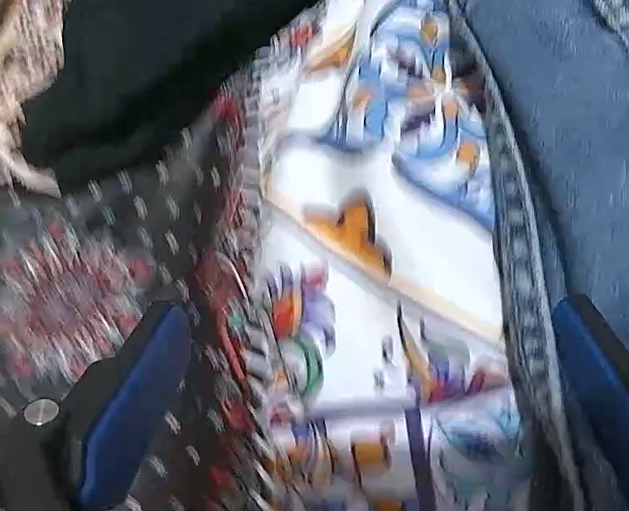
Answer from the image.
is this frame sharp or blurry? It's blurry, with smearing that looks like motion blur across much of the fabric.
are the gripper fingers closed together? No, they're wide apart.
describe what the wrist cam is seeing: Several fabrics lie close together: a dark one with a red and white pattern on the left, a white one with a colorful print in the middle, and blue denim on the right. There's also plain black cloth and a bit of pale fringed material at the upper left. Two gripper fingers with blue pads come in from the lower left and right sides.
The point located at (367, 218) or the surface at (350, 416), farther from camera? point located at (367, 218)
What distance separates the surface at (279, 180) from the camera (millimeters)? 185
